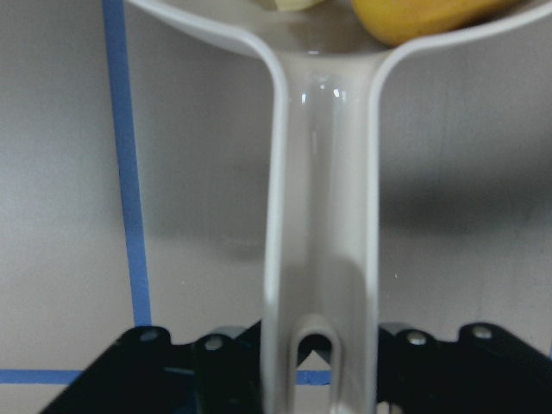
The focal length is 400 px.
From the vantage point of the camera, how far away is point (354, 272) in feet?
0.433

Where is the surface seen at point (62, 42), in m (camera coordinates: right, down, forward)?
(-0.103, -0.077, 0.188)

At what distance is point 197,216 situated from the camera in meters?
0.209

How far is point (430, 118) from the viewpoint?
0.649ft

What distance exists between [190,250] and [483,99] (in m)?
0.166

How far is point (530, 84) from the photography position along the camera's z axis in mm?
194

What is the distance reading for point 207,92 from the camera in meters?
0.194

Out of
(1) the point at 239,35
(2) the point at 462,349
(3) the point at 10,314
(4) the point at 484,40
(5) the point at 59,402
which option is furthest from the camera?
(3) the point at 10,314

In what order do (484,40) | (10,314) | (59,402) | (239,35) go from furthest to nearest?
(10,314) > (484,40) > (239,35) > (59,402)

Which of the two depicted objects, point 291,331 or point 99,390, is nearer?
point 99,390

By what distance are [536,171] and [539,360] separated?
13.9cm

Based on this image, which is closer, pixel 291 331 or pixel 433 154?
pixel 291 331

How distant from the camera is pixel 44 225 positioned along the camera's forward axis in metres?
0.209

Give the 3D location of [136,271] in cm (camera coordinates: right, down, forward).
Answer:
(-7.8, 3.5, 21.6)

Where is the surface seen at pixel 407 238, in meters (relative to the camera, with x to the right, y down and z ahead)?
(0.065, 0.017, 0.212)

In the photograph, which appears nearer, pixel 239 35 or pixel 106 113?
pixel 239 35

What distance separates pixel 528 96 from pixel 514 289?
102 mm

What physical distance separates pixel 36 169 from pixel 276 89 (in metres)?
0.139

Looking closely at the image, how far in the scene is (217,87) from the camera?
7.61 inches

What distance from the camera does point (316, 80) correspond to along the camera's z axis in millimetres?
151

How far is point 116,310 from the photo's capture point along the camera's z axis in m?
0.221

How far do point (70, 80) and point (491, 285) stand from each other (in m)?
0.240

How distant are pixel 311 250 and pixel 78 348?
0.163 m
